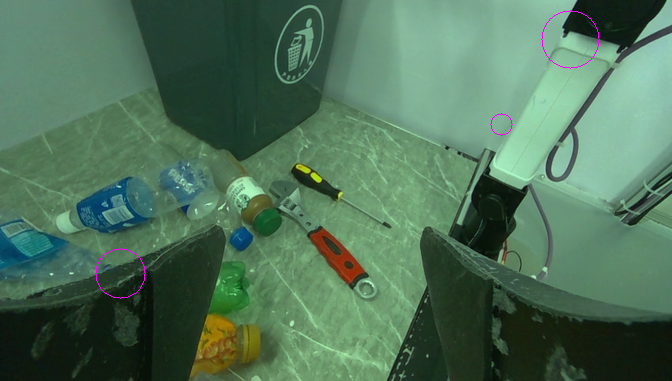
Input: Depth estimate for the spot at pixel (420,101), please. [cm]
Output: 78.8 cm
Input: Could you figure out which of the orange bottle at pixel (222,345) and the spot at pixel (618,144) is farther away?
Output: the spot at pixel (618,144)
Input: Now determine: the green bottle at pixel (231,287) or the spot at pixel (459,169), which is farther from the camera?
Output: the spot at pixel (459,169)
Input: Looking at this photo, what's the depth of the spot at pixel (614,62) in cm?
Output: 33.0 cm
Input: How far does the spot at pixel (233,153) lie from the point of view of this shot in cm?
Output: 61.9 cm
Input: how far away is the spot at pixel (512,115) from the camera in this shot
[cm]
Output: 70.7 cm
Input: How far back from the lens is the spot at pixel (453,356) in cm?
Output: 10.8 cm
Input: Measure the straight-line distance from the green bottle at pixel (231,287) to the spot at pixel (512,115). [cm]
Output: 63.9 cm
